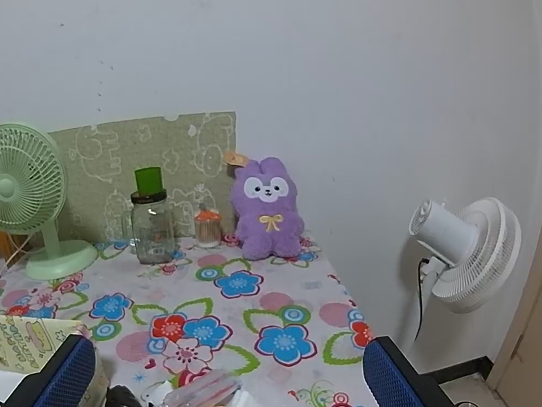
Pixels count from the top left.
### For someone being photographed and looking back at this camera, is the white floor fan on their left or right?
left

### Which border of the image, right or left, is nearer to the white floor fan?
right

